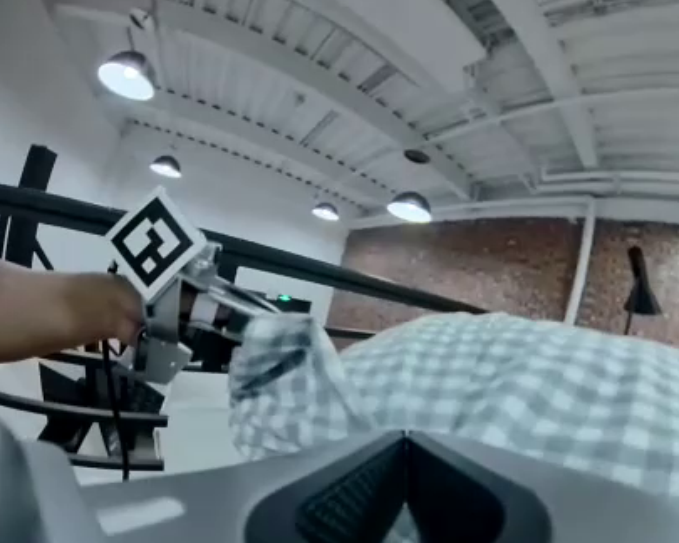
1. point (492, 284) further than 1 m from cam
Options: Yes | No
Yes
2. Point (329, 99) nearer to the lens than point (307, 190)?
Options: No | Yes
Yes
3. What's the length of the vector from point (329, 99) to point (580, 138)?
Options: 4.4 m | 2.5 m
2.5 m
